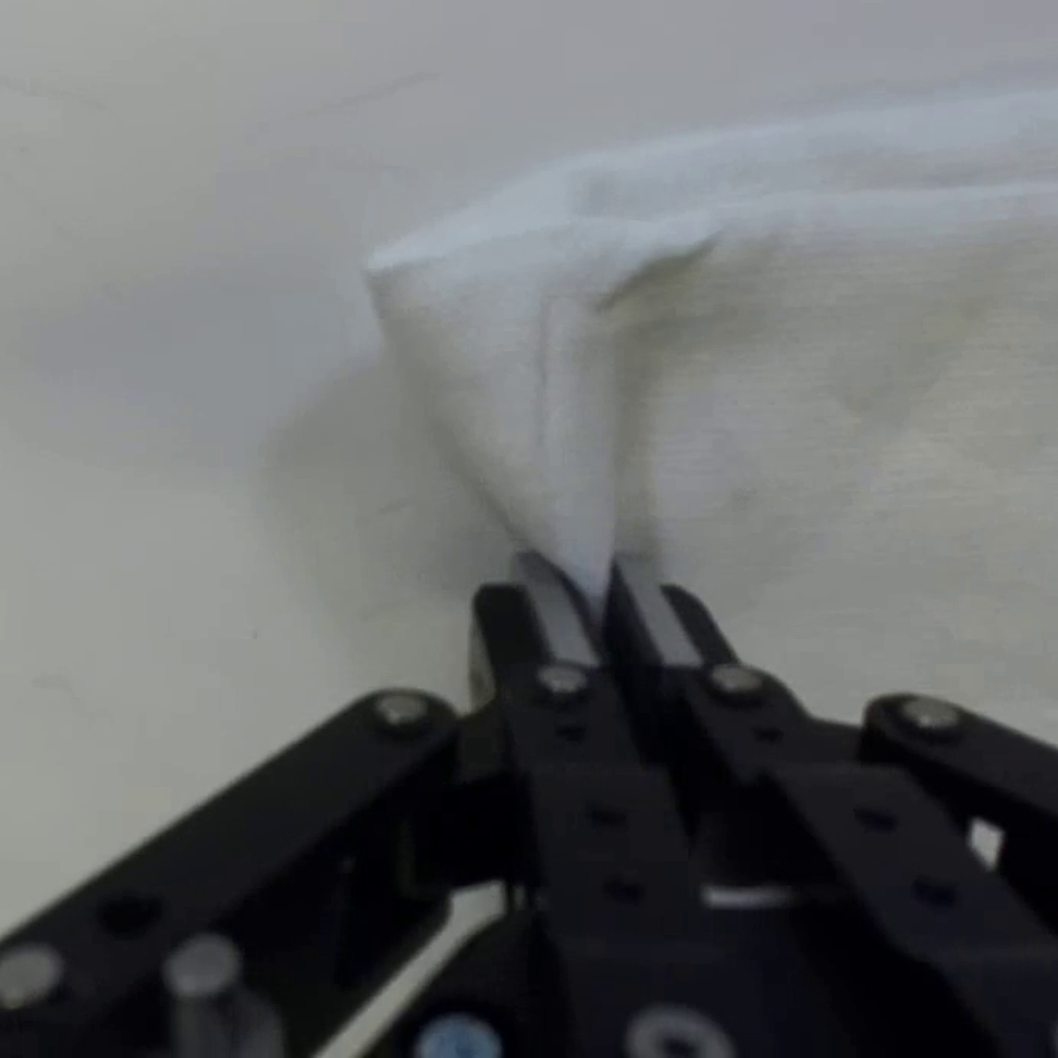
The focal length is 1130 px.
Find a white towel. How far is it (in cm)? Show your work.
Location: (904, 362)
Edge pixels: (860, 114), (860, 664)
Size in the image = 664 - 114 = 550 px
Real size ≈ 7.8 cm
Distance = focal length · real size / size in the image = 1130 · 7.8 / 550 = 16.0 cm
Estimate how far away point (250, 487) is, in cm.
17.0
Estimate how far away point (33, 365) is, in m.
0.17
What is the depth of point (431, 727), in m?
0.12
